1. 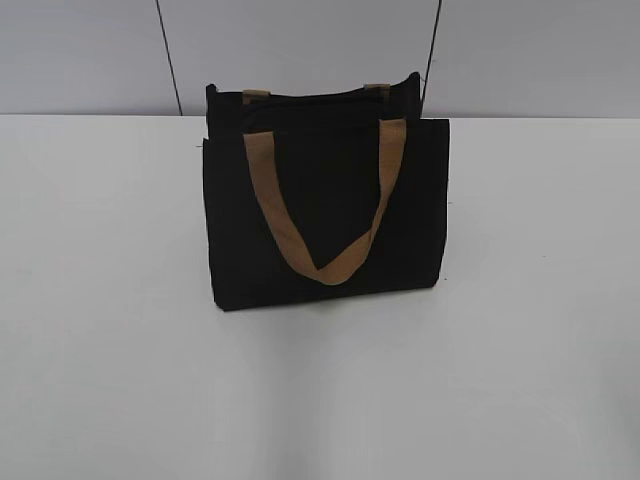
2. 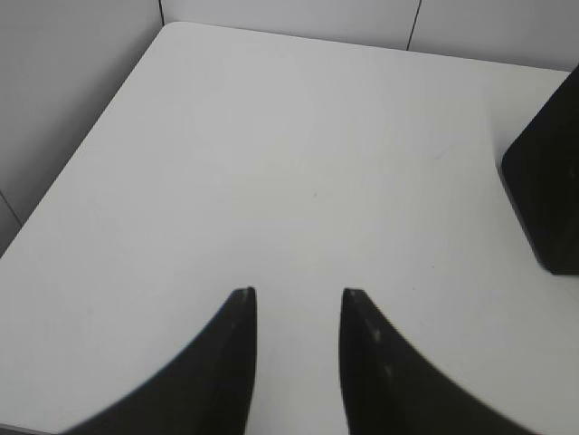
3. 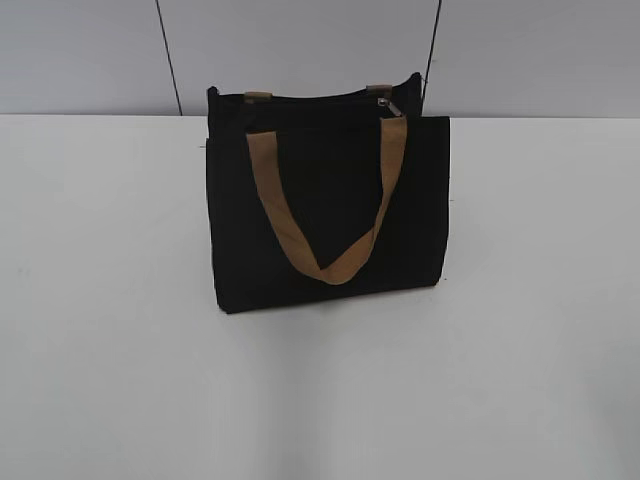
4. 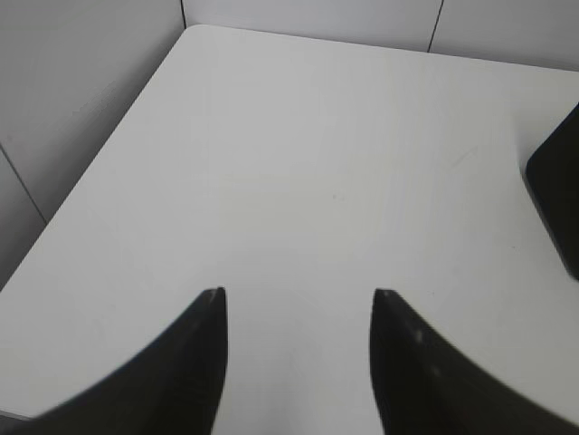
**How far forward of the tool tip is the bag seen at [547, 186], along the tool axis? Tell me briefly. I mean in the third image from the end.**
Approximately 28.7 cm.

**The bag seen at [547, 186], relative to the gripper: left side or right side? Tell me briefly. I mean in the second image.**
I'm going with right.

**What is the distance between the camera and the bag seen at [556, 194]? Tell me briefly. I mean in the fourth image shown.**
42.0 cm.

